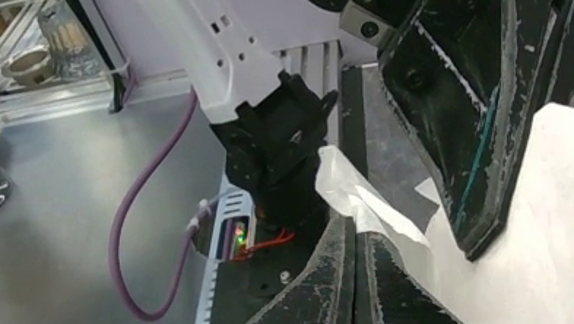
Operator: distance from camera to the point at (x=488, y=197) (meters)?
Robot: 0.145 m
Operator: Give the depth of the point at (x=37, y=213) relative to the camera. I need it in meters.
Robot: 0.744 m
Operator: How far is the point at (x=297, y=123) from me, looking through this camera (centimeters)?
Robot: 52.3 cm
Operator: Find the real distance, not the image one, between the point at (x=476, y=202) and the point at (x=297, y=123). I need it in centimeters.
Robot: 37.9 cm
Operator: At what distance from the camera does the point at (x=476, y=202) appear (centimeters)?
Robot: 14.8 cm
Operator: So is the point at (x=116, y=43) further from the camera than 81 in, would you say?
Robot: No
